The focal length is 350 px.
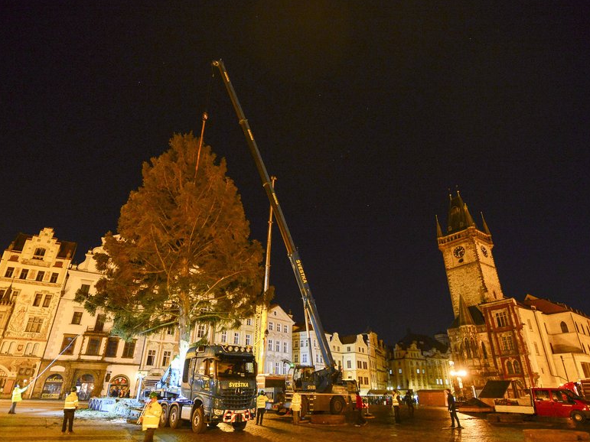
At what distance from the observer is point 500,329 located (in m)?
52.2

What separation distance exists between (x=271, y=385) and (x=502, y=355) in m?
38.0

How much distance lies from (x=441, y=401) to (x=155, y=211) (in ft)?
119

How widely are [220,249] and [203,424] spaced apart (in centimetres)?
985

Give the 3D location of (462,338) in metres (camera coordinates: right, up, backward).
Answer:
(27.36, -19.26, -56.25)

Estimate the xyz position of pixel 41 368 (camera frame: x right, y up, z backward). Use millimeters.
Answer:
(-25804, -15049, -35375)

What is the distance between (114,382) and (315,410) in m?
28.2

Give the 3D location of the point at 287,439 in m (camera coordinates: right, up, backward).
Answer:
(-0.30, -8.37, -13.12)

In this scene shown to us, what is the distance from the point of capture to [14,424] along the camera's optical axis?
14.0 m

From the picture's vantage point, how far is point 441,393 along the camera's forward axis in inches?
1521

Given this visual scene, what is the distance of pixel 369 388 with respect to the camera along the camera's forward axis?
67163mm

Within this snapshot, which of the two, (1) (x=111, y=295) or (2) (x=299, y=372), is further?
(2) (x=299, y=372)

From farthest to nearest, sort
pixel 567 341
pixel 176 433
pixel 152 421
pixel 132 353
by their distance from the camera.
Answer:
pixel 567 341 > pixel 132 353 > pixel 176 433 > pixel 152 421

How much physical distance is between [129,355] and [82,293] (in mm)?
23013

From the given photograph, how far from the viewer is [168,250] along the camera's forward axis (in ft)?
68.4

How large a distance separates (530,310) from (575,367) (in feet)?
30.1

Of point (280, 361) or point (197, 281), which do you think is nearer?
point (197, 281)

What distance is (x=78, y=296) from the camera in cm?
2054

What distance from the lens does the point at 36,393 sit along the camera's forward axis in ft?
112

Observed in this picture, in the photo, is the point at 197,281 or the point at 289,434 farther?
the point at 197,281

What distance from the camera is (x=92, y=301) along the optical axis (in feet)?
65.8

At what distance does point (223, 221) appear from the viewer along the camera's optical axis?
22.1m

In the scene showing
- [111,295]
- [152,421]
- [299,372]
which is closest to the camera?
[152,421]
